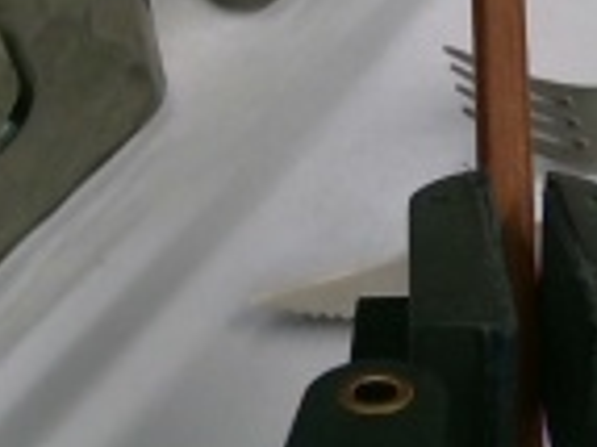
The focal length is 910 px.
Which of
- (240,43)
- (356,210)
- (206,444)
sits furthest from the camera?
(240,43)

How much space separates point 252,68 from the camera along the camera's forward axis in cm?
21.6

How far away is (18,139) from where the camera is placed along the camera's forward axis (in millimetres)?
173

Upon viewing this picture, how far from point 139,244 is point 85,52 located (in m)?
0.042

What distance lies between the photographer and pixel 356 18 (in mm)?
223

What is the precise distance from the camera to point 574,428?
3.13 inches

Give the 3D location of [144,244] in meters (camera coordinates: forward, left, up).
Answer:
(0.195, 0.031, -0.004)

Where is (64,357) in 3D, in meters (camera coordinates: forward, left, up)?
(0.184, 0.044, -0.025)

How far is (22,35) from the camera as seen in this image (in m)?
0.156

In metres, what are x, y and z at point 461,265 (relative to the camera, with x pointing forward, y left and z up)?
(0.084, -0.015, -0.004)

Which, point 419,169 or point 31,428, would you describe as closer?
point 31,428

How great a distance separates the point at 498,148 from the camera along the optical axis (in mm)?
96

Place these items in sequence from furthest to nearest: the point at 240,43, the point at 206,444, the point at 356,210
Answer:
the point at 240,43
the point at 356,210
the point at 206,444

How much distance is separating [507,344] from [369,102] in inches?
5.58

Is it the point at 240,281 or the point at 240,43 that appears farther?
the point at 240,43

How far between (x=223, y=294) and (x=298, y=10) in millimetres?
77

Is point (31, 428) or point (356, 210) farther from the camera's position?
point (356, 210)

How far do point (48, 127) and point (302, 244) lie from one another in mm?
55

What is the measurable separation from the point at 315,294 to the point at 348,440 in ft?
0.379

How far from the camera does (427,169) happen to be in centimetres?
20.3

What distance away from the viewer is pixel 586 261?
8.3 cm

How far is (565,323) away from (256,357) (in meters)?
0.107

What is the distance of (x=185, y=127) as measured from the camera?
8.20 inches
